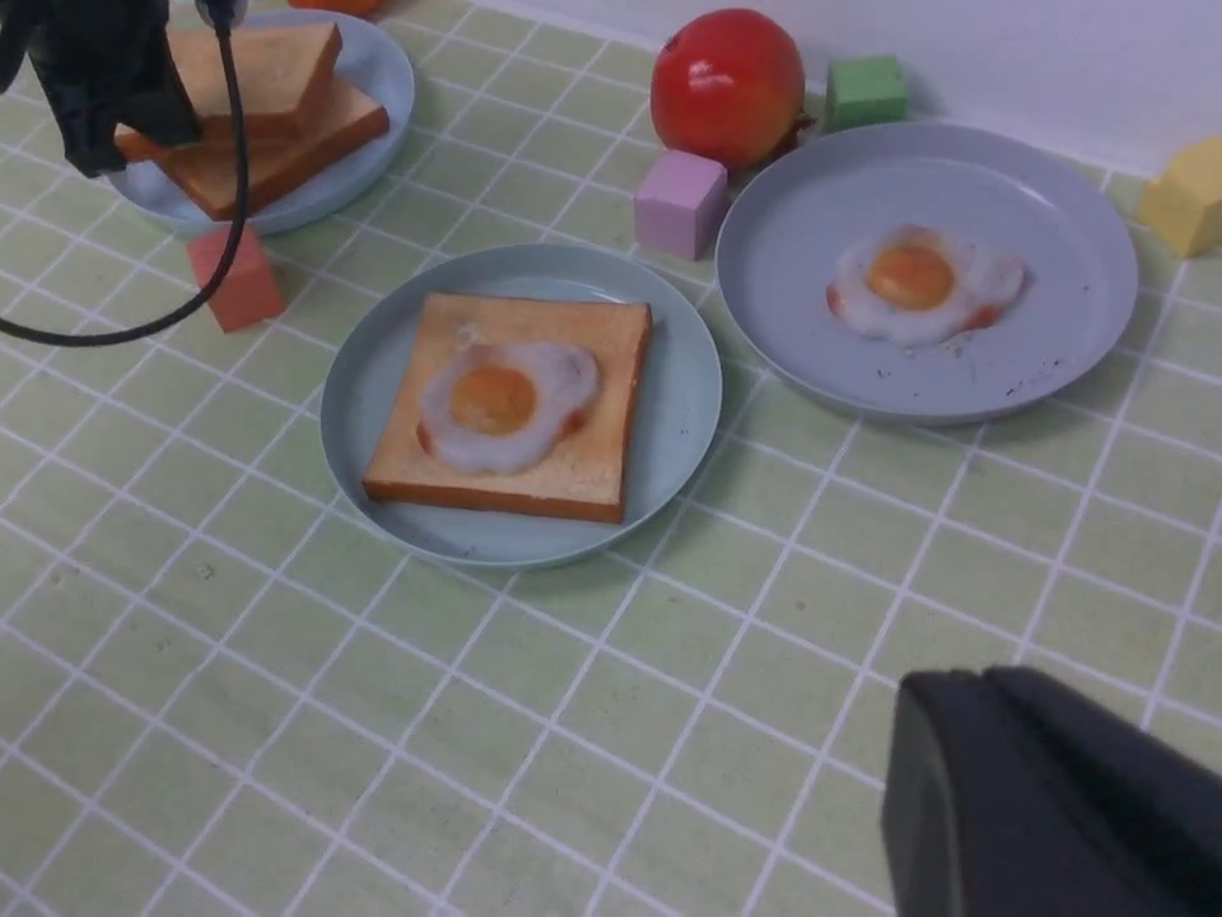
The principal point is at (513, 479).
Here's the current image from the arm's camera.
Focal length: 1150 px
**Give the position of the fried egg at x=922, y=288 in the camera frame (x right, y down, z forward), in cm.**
(19.2, -9.0, 54.4)

